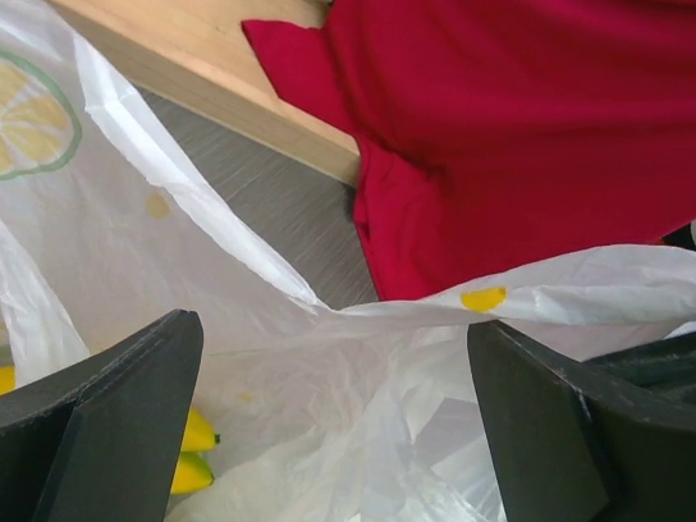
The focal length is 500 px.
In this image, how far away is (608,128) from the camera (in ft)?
1.20

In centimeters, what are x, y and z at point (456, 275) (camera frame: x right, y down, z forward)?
(10.8, 1.5, 50.1)

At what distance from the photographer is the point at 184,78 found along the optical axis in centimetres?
43.2

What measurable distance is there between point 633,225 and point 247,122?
33.8 cm

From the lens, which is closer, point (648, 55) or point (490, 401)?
point (490, 401)

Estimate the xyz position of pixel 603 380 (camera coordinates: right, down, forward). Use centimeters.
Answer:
(4.6, 2.2, 9.0)

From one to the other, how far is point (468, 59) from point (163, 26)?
0.29 metres

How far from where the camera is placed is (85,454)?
80mm

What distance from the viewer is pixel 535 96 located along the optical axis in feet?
1.32

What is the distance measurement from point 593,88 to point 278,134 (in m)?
0.27

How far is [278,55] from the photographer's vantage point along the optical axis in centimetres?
52.3

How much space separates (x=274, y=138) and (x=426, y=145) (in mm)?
150

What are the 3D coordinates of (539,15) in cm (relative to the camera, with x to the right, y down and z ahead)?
(14.4, -18.5, 37.5)

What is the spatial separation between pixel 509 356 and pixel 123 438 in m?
0.08

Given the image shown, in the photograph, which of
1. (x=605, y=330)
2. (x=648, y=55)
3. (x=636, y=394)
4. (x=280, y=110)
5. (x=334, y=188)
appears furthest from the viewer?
(x=334, y=188)

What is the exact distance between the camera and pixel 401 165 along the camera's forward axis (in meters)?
0.51

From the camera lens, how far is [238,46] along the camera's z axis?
511mm

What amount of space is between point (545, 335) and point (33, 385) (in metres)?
0.12

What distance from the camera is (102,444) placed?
0.09 m

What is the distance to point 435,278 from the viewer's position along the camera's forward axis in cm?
51.9

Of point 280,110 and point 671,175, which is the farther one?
point 280,110

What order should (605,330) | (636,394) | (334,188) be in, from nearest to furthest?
(636,394) < (605,330) < (334,188)

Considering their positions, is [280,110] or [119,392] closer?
[119,392]
